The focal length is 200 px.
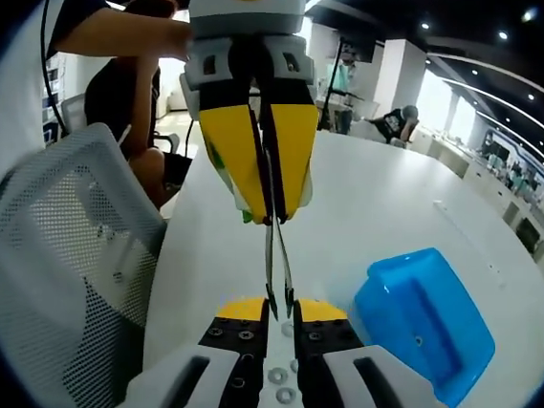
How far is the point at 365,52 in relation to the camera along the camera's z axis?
4.090 feet

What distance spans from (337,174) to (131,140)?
1.915ft

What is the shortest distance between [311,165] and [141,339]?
431mm

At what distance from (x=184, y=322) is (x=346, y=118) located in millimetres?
2415

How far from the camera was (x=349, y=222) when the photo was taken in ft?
0.95

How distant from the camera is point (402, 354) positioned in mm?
102

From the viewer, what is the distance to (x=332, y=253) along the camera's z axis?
0.772 ft

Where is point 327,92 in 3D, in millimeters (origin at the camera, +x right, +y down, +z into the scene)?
(497, -1035, 1609)

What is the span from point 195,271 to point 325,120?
2.21 meters

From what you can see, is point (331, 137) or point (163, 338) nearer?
point (163, 338)

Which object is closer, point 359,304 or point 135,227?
point 359,304

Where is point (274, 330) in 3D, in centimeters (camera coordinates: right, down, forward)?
(0.1, 11.0, 15.2)

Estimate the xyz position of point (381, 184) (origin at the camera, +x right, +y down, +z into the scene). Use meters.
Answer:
(0.256, -0.046, 0.422)

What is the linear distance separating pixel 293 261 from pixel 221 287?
8.5cm

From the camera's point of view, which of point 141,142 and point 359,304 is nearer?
point 359,304

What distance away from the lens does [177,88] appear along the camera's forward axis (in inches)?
130.30

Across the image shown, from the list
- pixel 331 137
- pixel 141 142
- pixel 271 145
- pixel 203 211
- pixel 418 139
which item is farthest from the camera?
pixel 418 139

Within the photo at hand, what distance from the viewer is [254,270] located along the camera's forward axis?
203 millimetres

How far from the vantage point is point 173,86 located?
128.05 inches

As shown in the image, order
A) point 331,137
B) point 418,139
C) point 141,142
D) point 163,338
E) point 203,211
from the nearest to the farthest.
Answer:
point 163,338 → point 203,211 → point 141,142 → point 331,137 → point 418,139

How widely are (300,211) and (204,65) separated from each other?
240 millimetres

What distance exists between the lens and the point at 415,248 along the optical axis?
0.26 m

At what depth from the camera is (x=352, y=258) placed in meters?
0.23
